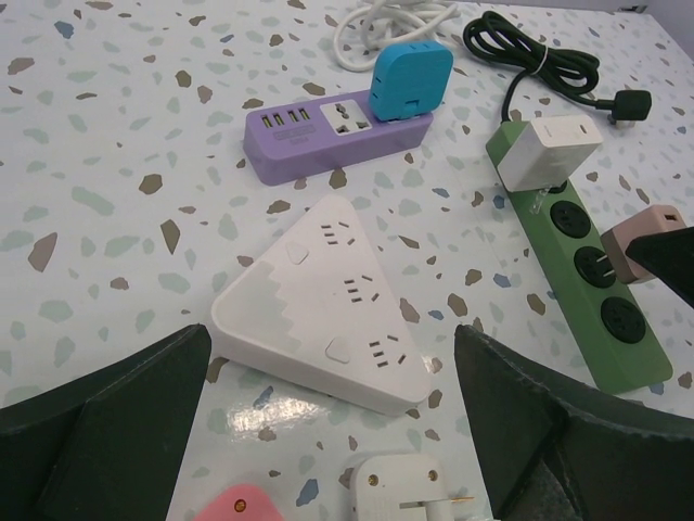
**How far do I need to slide sideways to line up with the green power strip near 620,366? Measure in mm.**
right 197 mm

**Please say distance from gripper finger tip until the white plug near 553,145. Measure in mm.**
242 mm

**if the hand moves 120 mm straight ahead, does it still fall short of the blue adapter near 413,70
Write 1 for yes and 0 for no.**
1

**Relative to my fingertips, how far to the side is the white triangular power strip near 309,317? Measure in mm.**
left 16 mm

